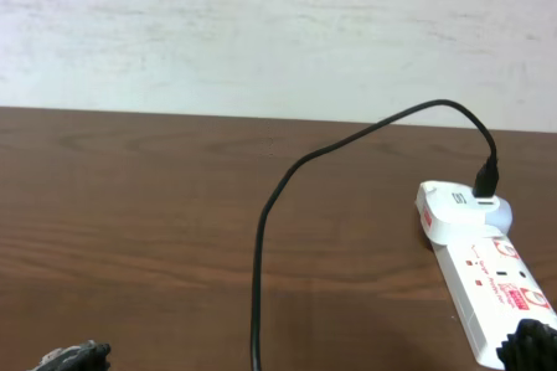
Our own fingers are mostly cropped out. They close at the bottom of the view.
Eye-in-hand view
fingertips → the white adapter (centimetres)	23.7
